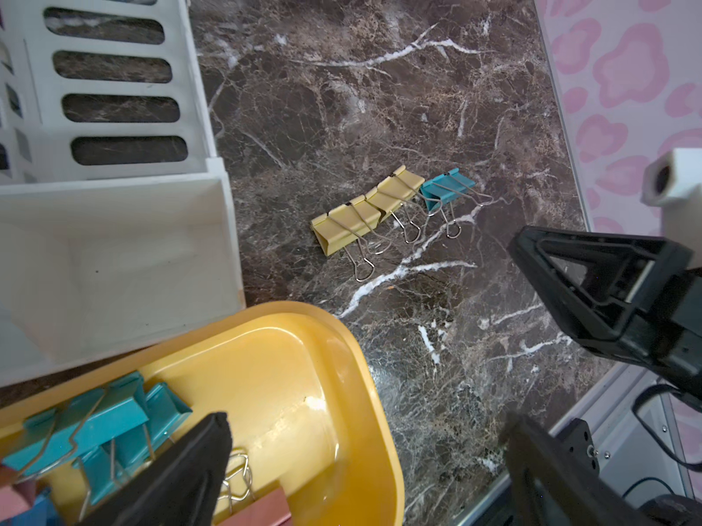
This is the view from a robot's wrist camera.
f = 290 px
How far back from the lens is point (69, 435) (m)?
0.153
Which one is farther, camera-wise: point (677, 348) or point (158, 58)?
point (158, 58)
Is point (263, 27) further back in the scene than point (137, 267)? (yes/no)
yes
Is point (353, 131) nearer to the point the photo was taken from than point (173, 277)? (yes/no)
no
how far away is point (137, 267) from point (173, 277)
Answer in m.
0.020
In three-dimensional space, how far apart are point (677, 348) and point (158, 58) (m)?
0.350
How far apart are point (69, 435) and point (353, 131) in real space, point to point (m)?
0.252
